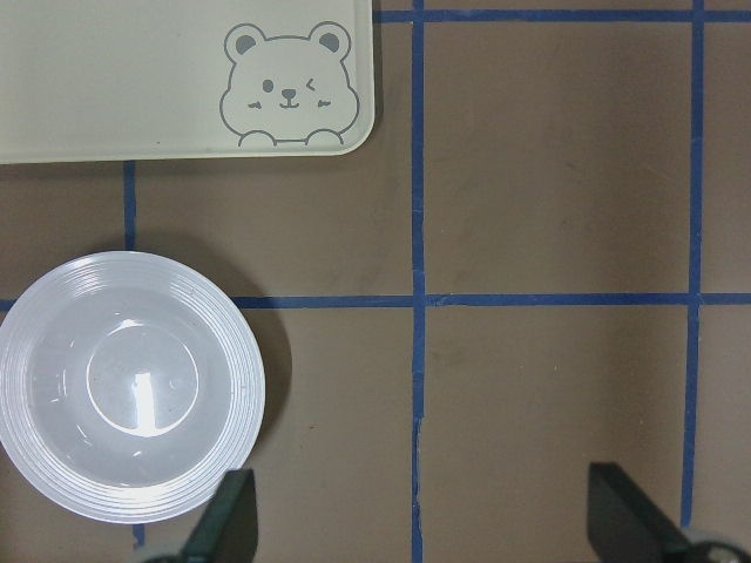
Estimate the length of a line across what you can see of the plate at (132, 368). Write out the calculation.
True size ≈ 22.6 cm
Edge pixels: (132, 252), (132, 522)
Apparent size = 522 - 252 = 270 px
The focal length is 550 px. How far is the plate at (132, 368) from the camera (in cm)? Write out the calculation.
Depth = focal length × true size / apparent size = 550 × 22.6 / 270 = 46.0 cm
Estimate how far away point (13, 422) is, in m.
0.445
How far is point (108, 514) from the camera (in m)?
0.453
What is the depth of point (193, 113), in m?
0.459
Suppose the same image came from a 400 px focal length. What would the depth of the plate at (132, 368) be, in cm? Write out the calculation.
Depth = focal length × true size / apparent size = 400 × 22.6 / 270 = 33.5 cm
